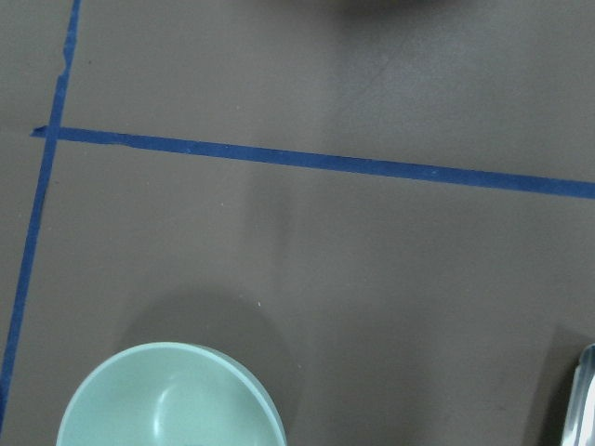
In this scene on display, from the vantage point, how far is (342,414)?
0.273 metres

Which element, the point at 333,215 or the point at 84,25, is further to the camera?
the point at 84,25

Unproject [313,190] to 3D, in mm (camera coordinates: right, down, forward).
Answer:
(10, -21, 290)

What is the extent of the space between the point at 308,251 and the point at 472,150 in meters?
0.124

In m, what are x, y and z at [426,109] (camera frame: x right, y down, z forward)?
(0.084, -0.074, 0.282)

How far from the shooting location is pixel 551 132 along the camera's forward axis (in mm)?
267

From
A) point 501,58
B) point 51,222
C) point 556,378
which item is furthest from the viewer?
point 51,222

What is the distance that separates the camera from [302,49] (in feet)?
0.985

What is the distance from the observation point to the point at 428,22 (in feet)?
0.940

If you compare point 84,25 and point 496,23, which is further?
point 84,25

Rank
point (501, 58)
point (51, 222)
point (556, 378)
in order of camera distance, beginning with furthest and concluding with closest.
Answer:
point (51, 222) → point (501, 58) → point (556, 378)

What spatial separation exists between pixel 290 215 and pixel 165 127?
11.3 cm

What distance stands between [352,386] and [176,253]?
0.149 m

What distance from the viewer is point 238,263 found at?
0.294 metres

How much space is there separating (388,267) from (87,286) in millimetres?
215

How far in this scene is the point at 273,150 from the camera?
29.7cm

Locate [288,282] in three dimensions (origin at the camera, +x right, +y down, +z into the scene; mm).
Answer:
(-7, 40, 287)

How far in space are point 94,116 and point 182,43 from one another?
8.7cm

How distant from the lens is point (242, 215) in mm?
297

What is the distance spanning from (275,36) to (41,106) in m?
0.190

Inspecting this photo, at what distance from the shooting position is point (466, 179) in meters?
0.273

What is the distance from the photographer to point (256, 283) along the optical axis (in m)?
0.291

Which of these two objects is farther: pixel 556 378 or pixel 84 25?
pixel 84 25
